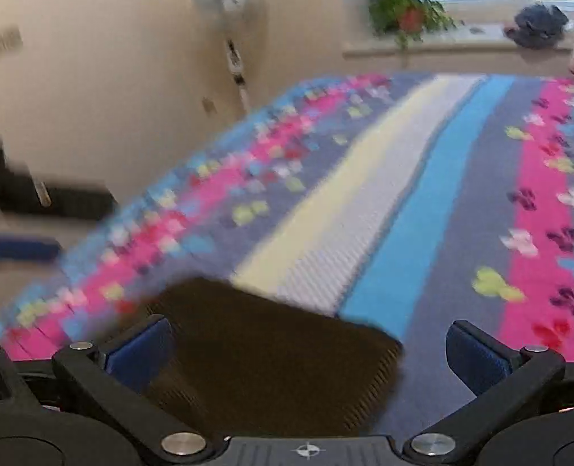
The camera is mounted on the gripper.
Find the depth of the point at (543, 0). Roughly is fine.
1.96 metres
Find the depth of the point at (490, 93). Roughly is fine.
1.21 metres
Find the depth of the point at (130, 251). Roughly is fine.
0.85 metres
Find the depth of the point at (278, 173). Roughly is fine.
1.01 metres
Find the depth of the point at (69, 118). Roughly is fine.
1.65 metres
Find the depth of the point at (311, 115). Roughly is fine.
1.33 metres
